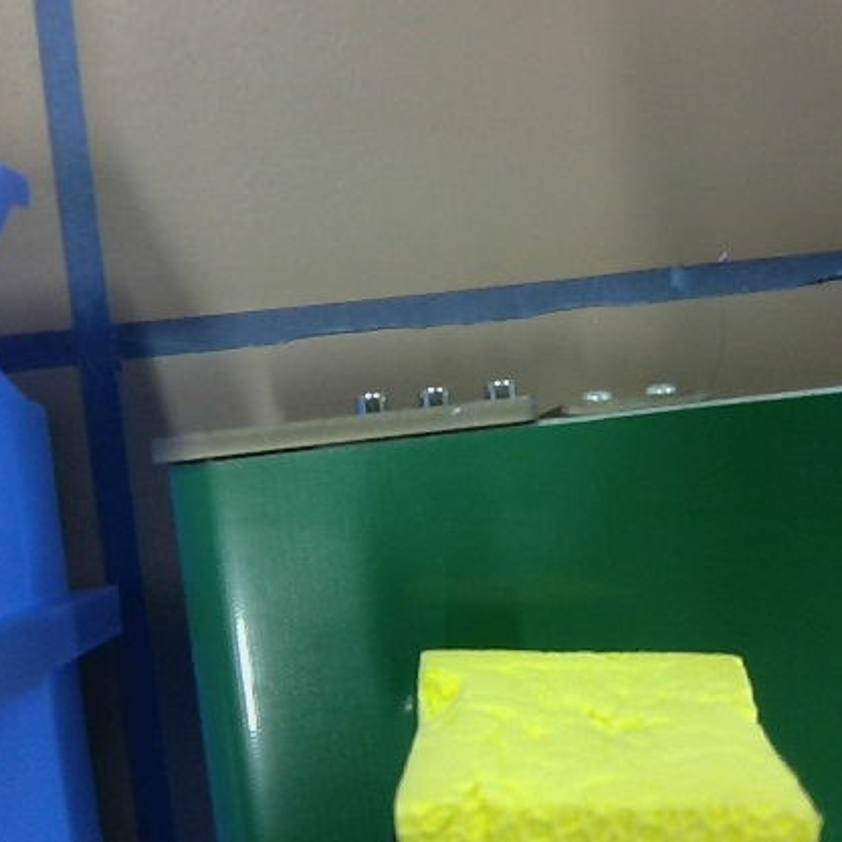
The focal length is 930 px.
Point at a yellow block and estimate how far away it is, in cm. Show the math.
Location: (602, 812)
Edge pixels: (396, 809), (814, 809)
Span in the image = 814 − 396 = 418 px
True span ≈ 5.5 cm
Depth = focal length × true span / span in the image = 930 × 5.5 / 418 = 12.2 cm
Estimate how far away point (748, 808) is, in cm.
12.3
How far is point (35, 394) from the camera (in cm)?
25.9
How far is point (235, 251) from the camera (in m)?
0.26
